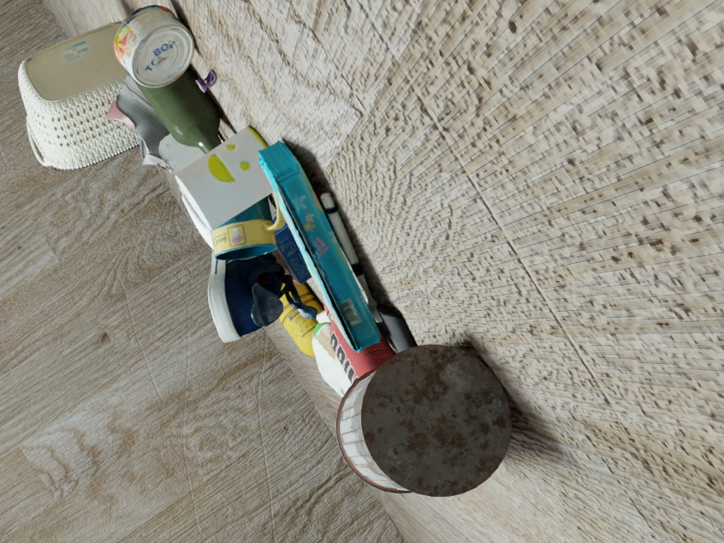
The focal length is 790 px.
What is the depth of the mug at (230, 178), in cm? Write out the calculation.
Opposite edges: (184, 196), (266, 145)
Real span ~ 11.4 cm
Apparent span = sqrt((266 - 184)**2 + (196 - 145)**2) = 97 px
Distance from the camera = focal length * real span / apparent span = 790 * 11.4 / 97 = 92.8 cm
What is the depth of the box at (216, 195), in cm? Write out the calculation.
Opposite edges: (164, 138), (212, 248)
Real span ~ 17.1 cm
Apparent span = sqrt((212 - 164)**2 + (248 - 138)**2) = 120 px
Distance from the camera = focal length * real span / apparent span = 790 * 17.1 / 120 = 112.6 cm
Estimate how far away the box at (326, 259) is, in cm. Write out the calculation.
Opposite edges: (270, 146), (367, 347)
Real span ~ 23.5 cm
Apparent span = sqrt((367 - 270)**2 + (347 - 146)**2) = 223 px
Distance from the camera = focal length * real span / apparent span = 790 * 23.5 / 223 = 83.3 cm
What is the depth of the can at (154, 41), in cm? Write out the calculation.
Opposite edges: (125, 19), (181, 75)
Real span ~ 9.2 cm
Apparent span = sqrt((181 - 125)**2 + (75 - 19)**2) = 79 px
Distance from the camera = focal length * real span / apparent span = 790 * 9.2 / 79 = 92.0 cm
